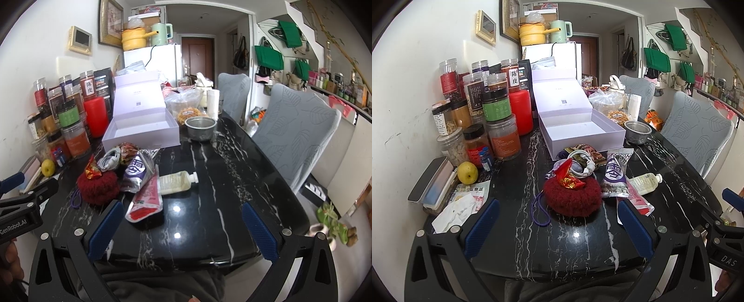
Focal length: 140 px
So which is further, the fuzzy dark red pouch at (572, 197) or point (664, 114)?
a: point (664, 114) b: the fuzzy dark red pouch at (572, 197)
a: point (664, 114)
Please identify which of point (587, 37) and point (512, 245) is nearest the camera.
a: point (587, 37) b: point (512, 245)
b: point (512, 245)
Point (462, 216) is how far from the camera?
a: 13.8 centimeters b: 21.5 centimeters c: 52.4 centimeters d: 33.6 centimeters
b: 21.5 centimeters
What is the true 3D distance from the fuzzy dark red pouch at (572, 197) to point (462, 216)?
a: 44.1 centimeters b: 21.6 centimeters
b: 21.6 centimeters
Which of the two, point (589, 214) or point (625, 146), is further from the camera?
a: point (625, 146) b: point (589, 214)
a: point (625, 146)
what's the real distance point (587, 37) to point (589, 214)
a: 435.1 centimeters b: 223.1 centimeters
a: 435.1 centimeters
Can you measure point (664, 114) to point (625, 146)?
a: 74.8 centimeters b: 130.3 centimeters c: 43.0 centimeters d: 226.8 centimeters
d: 226.8 centimeters
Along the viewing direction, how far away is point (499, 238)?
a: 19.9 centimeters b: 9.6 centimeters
a: 19.9 centimeters
